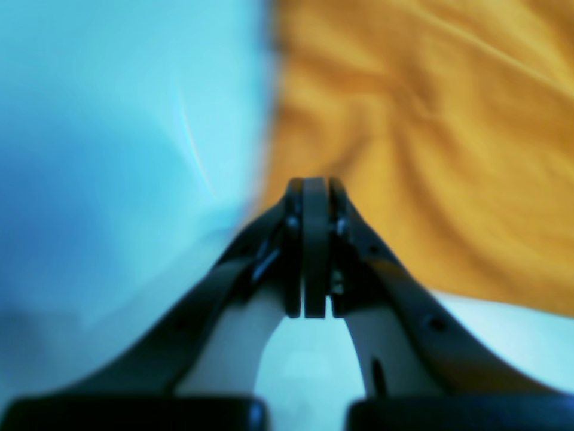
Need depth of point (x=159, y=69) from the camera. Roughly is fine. 7 in
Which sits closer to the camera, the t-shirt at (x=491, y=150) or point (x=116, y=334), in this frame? point (x=116, y=334)
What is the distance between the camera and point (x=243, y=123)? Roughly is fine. 7 in
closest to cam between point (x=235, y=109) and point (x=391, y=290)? point (x=391, y=290)
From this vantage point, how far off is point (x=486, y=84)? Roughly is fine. 8 in
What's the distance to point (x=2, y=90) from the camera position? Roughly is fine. 6 in
